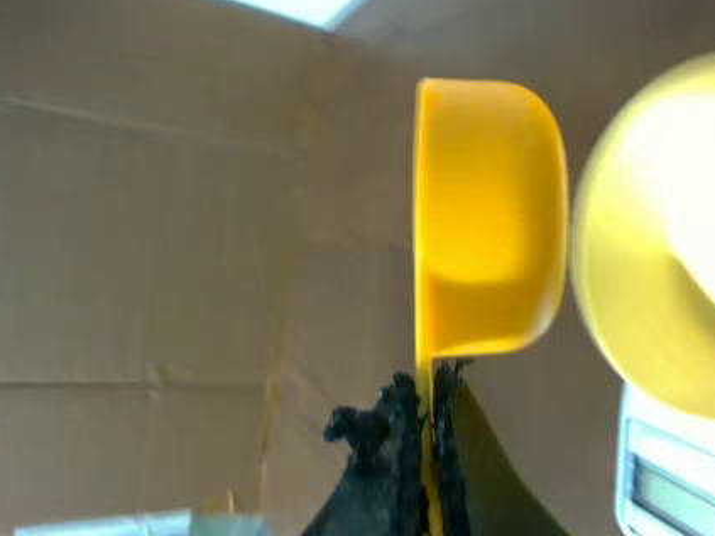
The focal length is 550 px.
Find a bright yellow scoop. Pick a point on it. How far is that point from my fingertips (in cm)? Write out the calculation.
Where the fingertips would meet: at (409, 430), depth ≈ 9.5 cm
Bright yellow scoop: at (489, 200), depth ≈ 9.4 cm
Ahead = object depth − fingertip depth = 9.4 − 9.5 = -0.1 cm
Right of the fingertips ≈ 1.4 cm
Down from the fingertips ≈ -4.0 cm
Distance = √(ahead² + right² + down²) = √((-0.1)² + 1.4² + (-4.0)²) = 4.2 cm
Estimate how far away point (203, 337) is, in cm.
86.0
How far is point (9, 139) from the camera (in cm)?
73.9
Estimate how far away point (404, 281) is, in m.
0.539
